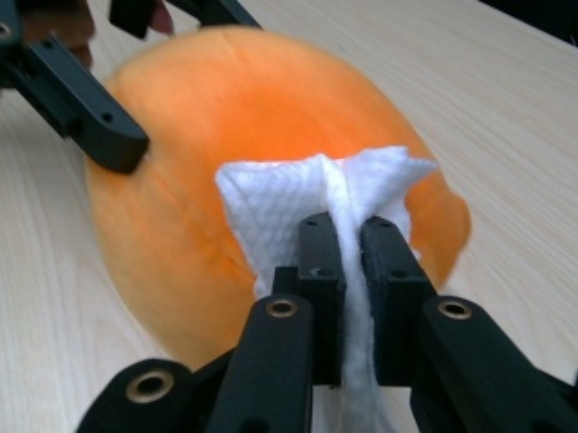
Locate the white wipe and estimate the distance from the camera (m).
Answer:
[320,208], 0.103 m

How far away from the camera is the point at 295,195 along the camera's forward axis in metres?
0.10

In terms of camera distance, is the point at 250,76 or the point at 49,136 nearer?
the point at 250,76

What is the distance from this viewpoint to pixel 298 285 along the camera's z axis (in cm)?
7.5

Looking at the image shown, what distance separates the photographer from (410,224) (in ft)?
0.41

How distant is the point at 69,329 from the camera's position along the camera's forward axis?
0.597 feet

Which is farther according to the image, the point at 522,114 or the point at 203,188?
the point at 522,114

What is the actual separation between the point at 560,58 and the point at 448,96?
7.01 inches

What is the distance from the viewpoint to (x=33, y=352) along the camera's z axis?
174mm

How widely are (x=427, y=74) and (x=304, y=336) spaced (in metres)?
0.36

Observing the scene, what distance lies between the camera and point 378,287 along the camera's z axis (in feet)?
0.25

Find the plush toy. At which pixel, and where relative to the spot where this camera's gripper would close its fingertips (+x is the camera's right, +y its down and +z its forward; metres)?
(242,114), offset (-0.027, -0.038, 0.002)

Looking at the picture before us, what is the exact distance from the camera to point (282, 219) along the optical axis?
0.10 m

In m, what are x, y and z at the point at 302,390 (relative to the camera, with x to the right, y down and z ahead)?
(0.002, 0.023, 0.051)

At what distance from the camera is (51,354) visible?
0.17m

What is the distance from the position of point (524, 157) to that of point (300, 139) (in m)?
0.25

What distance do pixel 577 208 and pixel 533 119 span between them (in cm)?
10.4

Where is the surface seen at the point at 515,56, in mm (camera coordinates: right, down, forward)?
(238, -168, 400)
